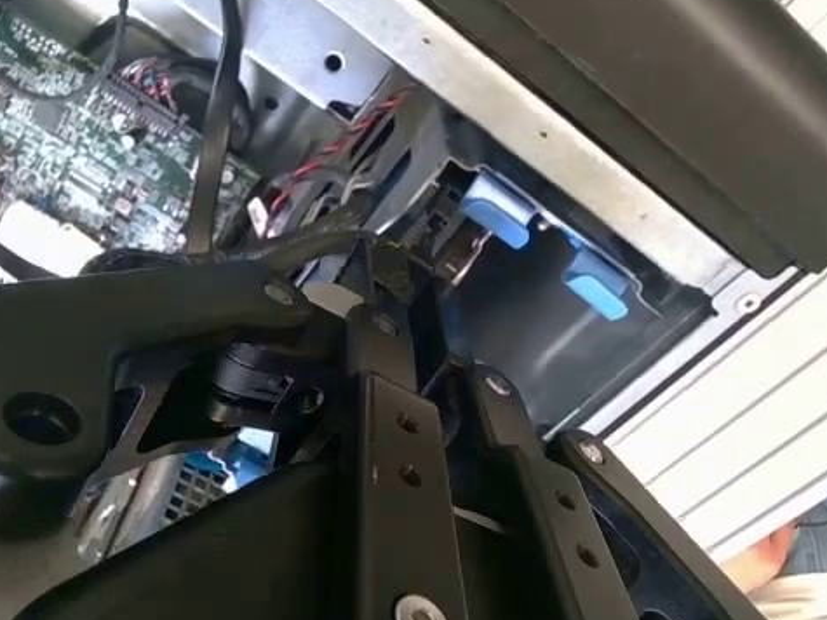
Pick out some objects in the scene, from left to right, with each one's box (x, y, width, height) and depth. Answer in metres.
1. blue plastic latch: [461, 172, 77, 77]; 0.148 m
2. blue plastic latch: [562, 239, 68, 81]; 0.155 m

